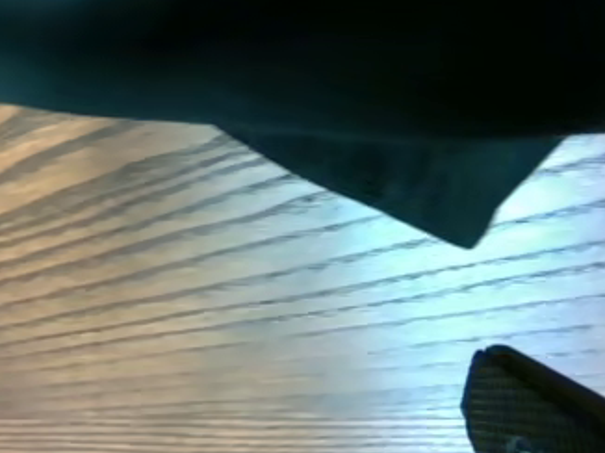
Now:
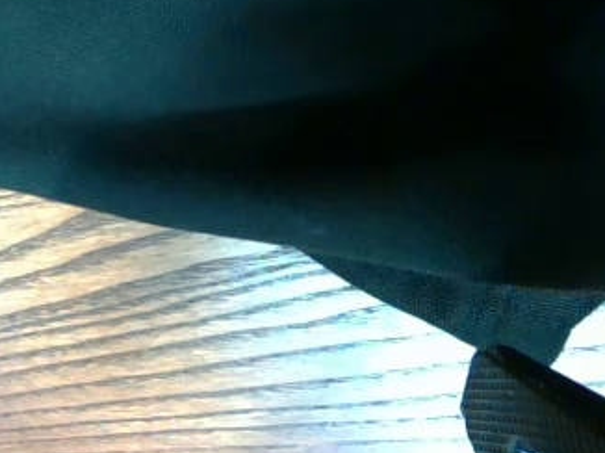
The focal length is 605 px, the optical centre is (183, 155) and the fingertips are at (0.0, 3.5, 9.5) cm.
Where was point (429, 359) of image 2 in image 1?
[370, 244]
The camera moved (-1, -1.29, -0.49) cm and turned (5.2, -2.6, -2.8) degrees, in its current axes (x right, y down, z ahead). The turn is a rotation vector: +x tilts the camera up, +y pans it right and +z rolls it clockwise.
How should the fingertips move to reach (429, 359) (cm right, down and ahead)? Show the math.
Same point in image 1: (370, 244)
Lens distortion: small
Without the rotation = (370, 244) rotated by (-5.2, 2.6, 2.8) degrees = (398, 313)
Parallax in y = 313 - 359 = -46 px
Pixels from centre = 313 - 155 = 158 px
Depth = (focal length × move down - pixels from centre × move ahead) / parallax = (605 × (-1.29) - 158 × (-0.49)) / (-46) = (-780.45 - (-77.42)) / (-46) = -703.03 / (-46) = 15.3 cm
Right of the camera = (x - centre x) × depth / focal length = (429 - 183) × 15.3 / 605 = 6.2 cm
Down from the camera = (y - centre y) × depth / focal length = (359 - 155) × 15.3 / 605 = 5.2 cm
From the fingertips = (right, down, depth) - fingertips = (6.2, 5.2, 15.3) - (0.0, 3.5, 9.5) = (6.2, 1.7, 5.8) cm
Between the fingers? no
